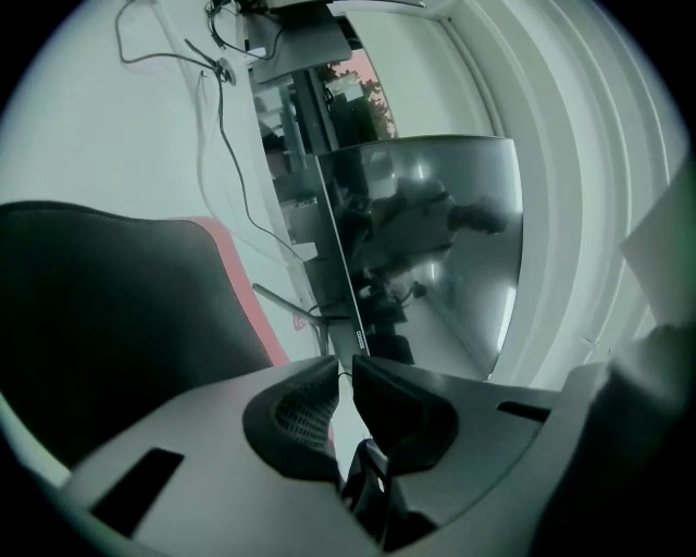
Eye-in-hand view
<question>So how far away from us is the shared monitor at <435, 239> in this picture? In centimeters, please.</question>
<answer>23.6 centimeters</answer>
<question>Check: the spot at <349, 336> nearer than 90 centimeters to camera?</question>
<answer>Yes</answer>
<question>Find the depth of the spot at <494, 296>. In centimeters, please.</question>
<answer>27.4 centimeters</answer>
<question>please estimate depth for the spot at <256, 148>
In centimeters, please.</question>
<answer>27.0 centimeters</answer>
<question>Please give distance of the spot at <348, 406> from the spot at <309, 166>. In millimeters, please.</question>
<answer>656 millimeters</answer>
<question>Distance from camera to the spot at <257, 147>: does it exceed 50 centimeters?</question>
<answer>No</answer>
